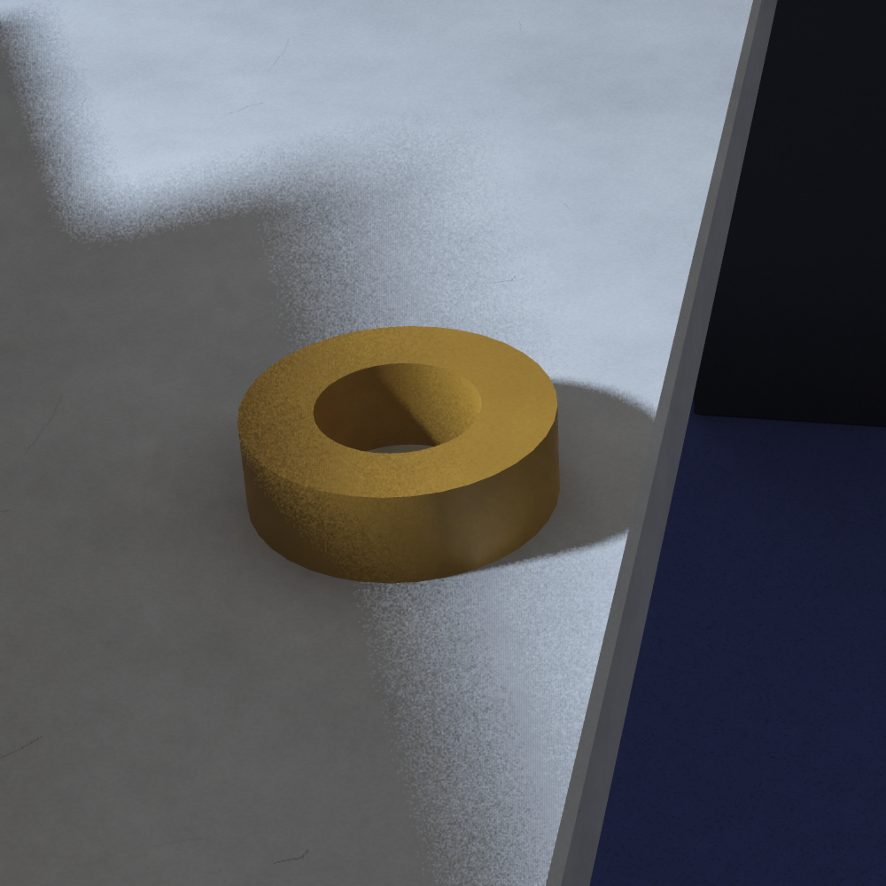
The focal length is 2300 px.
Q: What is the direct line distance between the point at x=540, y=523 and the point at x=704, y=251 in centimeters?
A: Best guess: 11.8 cm.
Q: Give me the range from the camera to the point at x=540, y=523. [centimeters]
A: It's roughly 43.3 cm from the lens.
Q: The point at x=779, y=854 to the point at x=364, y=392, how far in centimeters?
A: That's roughly 106.9 cm.
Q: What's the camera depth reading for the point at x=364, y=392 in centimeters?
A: The depth is 45.2 cm.
